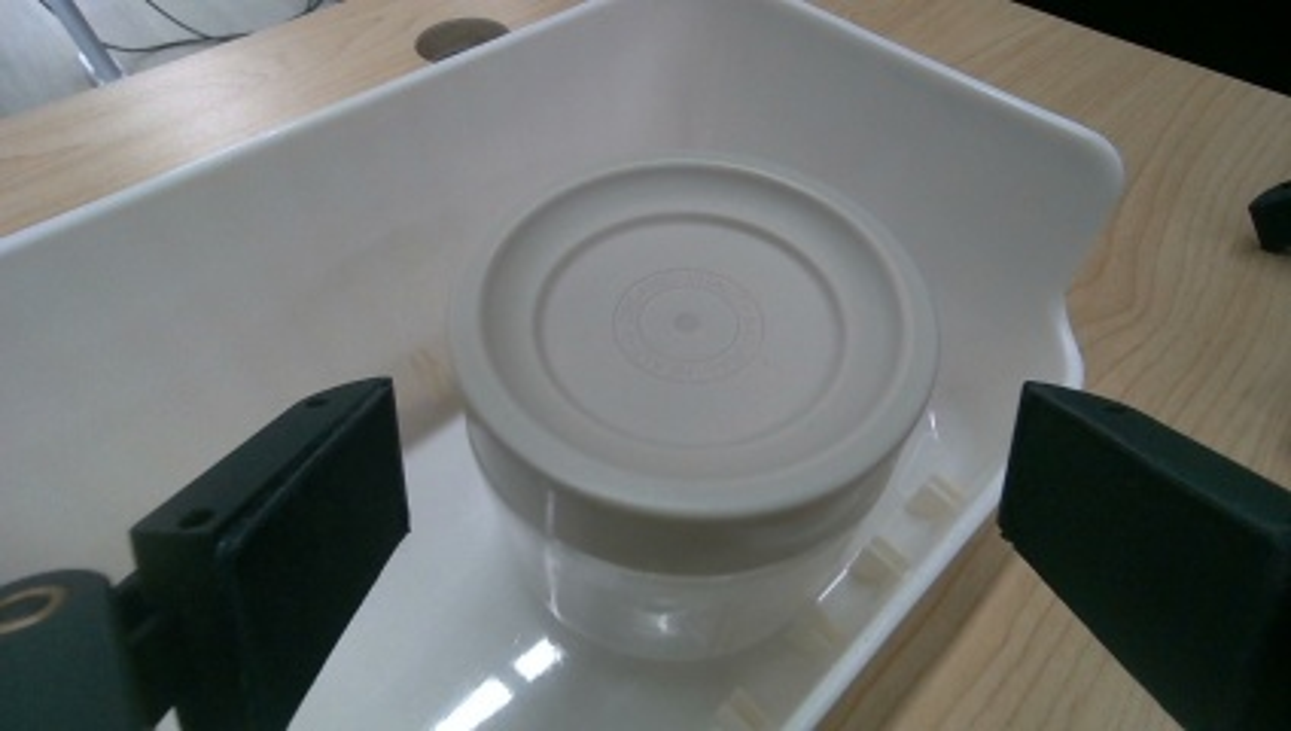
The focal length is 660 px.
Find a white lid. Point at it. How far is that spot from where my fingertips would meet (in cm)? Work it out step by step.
Where the fingertips would meet: at (701, 409), depth ≈ 11.4 cm
White lid: at (695, 327), depth ≈ 11.1 cm
Forward = object depth - fingertip depth = 11.1 - 11.4 = -0.3 cm
Right of the fingertips ≈ -0.1 cm
Down from the fingertips ≈ -1.4 cm
Straight-line distance = sqrt(forward^2 + right^2 + down^2) = sqrt((-0.3)^2 + (-0.1)^2 + (-1.4)^2) = 1.4 cm
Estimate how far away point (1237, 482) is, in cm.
6.6
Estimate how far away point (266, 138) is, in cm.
13.1
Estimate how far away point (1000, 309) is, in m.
0.17
